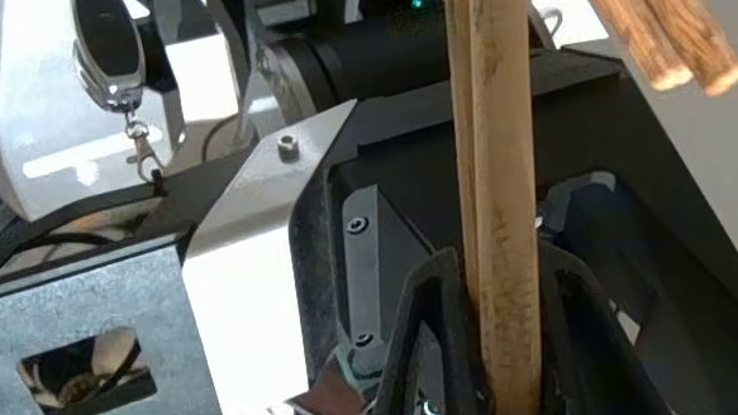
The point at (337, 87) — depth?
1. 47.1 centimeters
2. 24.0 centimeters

1

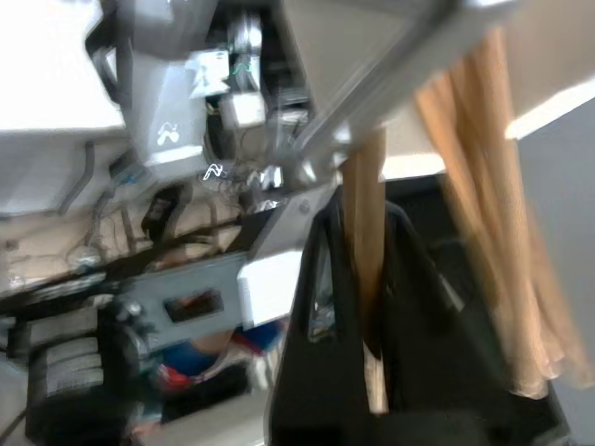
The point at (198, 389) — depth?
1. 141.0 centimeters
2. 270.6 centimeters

1

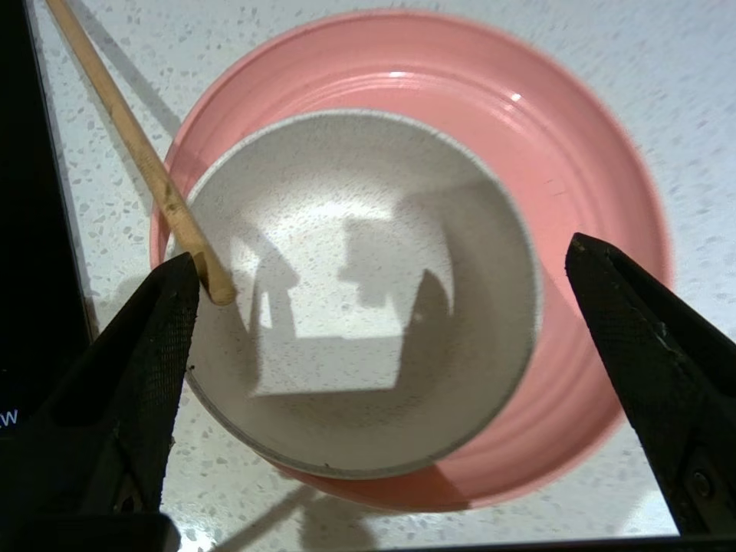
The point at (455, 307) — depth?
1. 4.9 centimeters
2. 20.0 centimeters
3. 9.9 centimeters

2

